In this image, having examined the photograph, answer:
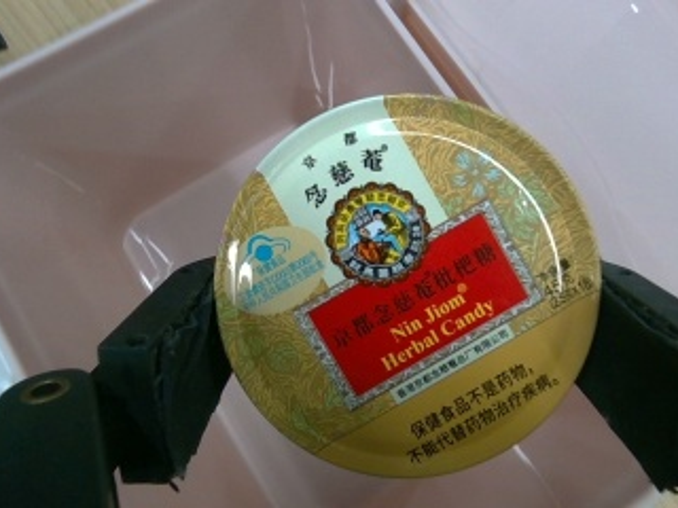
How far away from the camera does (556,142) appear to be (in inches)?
10.95

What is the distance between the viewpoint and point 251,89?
0.748 ft

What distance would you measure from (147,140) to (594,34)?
0.922ft

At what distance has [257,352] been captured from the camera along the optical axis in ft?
0.26

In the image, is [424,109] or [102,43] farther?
[102,43]

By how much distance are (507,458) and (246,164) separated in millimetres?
222

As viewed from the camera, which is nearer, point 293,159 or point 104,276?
point 293,159

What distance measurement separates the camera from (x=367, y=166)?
0.251 ft

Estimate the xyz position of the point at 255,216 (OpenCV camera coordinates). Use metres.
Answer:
(-0.014, -0.006, 0.078)

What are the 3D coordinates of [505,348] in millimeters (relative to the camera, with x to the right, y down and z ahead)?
(28, 16, 76)

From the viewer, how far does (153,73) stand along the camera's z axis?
18.2cm

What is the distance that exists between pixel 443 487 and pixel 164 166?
225 mm

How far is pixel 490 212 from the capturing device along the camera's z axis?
76 millimetres

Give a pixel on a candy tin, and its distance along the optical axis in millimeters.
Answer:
(407,282), 76 millimeters

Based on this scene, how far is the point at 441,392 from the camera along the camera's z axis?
0.08 meters

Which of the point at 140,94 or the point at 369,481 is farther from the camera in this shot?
the point at 369,481

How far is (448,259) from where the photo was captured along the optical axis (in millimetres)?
76

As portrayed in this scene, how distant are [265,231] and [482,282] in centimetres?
3.7
